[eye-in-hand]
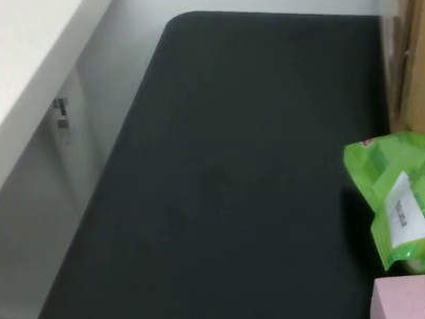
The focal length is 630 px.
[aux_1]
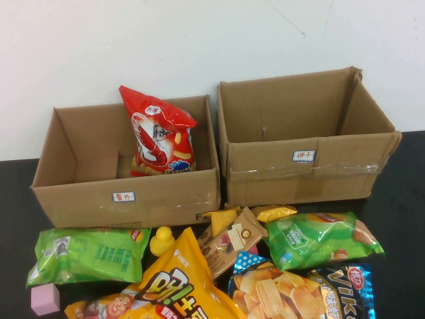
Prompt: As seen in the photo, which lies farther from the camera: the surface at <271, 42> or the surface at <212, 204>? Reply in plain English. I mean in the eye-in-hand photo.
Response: That's the surface at <271, 42>.

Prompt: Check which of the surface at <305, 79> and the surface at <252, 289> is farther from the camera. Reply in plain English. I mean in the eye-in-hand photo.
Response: Probably the surface at <305, 79>.

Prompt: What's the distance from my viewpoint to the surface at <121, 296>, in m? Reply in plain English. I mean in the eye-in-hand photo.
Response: Around 0.351 m.

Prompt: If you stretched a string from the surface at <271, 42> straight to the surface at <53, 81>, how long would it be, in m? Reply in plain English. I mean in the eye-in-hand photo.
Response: Approximately 0.193 m.

